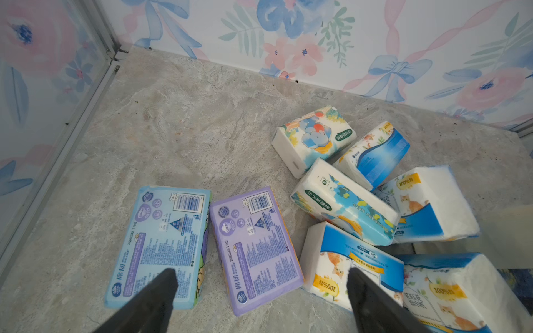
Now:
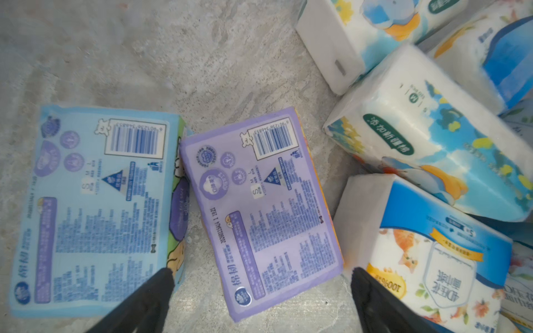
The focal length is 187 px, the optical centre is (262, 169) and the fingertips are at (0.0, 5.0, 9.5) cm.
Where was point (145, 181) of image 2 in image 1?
[191, 224]
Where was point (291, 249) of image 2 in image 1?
[270, 266]
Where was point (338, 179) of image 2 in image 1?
[302, 229]
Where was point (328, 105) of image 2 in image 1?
[292, 184]
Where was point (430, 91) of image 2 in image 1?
[332, 179]
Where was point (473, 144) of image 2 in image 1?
[357, 204]
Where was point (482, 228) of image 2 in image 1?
[381, 253]
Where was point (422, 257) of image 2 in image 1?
[345, 269]
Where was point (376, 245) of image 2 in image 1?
[318, 262]
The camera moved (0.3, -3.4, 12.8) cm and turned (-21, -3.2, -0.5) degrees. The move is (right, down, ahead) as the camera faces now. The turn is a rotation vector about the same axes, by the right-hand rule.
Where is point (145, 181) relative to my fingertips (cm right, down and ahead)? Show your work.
Same point in image 1: (191, 224)
Lens distortion: small
Corrected for the turn = (191, 224) rotated by (21, 3.2, 0.5) degrees = (205, 153)
Parallax in x = 205 - 145 = 60 px
Pixels from centre = 205 - 262 = -57 px
Depth = (focal length × move right - pixels from centre × move ahead) / parallax = (187 × 0.3 - (-57) × 12.8) / 60 = (56.1 - (-729.6)) / 60 = 785.7 / 60 = 13.1 cm
Right of the camera = (x - centre x) × depth / focal length = (145 - 262) × 13.1 / 187 = -8.2 cm
Down from the camera = (y - centre y) × depth / focal length = (181 - 169) × 13.1 / 187 = 0.8 cm
From the fingertips = (right, down, depth) - fingertips = (-8.2, 0.8, 13.1) - (0.0, 5.0, 9.5) = (-8.2, -4.2, 3.6) cm
Would the fingertips close on that exact spot? no
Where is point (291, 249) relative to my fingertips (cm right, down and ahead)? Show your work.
Same point in image 1: (270, 266)
Lens distortion: small
Corrected for the turn = (270, 266) rotated by (21, 3.2, 0.5) degrees = (279, 190)
Parallax in y = 190 - 249 = -59 px
Pixels from centre = 190 - 169 = 21 px
Depth = (focal length × move down - pixels from centre × move ahead) / parallax = (187 × (-3.4) - 21 × 12.8) / (-59) = (-635.8 - 268.8) / (-59) = -904.6 / (-59) = 15.3 cm
Right of the camera ≈ 2.4 cm
Down from the camera ≈ 6.2 cm
From the fingertips = (right, down, depth) - fingertips = (2.4, 6.2, 15.3) - (0.0, 5.0, 9.5) = (2.4, 1.2, 5.8) cm
Would the fingertips close on that exact spot? no
